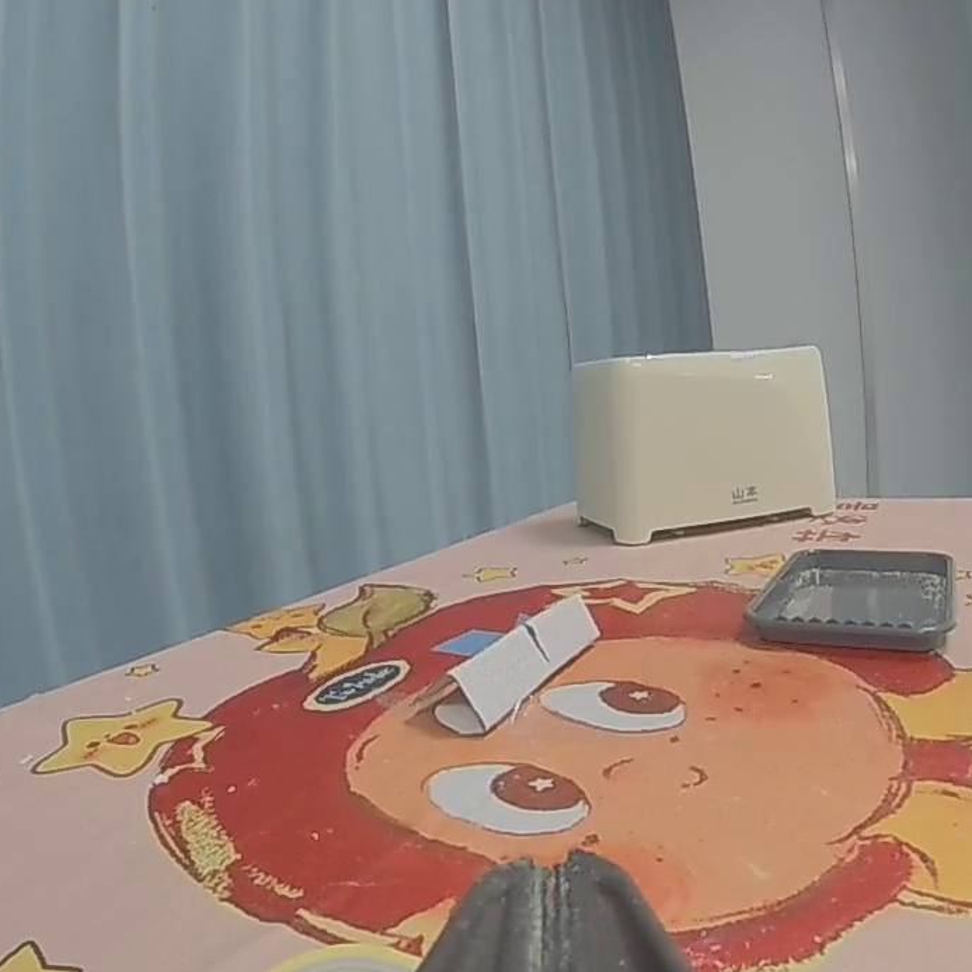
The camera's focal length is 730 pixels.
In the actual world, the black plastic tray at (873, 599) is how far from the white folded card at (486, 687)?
About 23.8 centimetres
